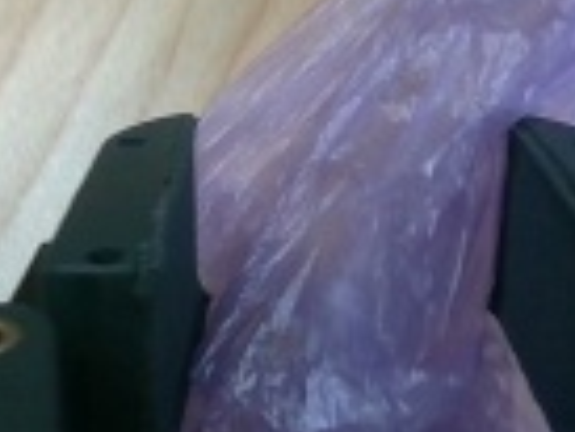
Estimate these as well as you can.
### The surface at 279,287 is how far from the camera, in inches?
About 3.6 inches

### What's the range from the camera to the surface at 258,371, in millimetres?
About 89 millimetres

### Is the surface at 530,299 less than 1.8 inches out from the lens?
No

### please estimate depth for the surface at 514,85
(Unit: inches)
About 4.1 inches

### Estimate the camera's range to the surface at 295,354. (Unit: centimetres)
About 9.0 centimetres

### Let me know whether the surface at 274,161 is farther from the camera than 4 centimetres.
Yes

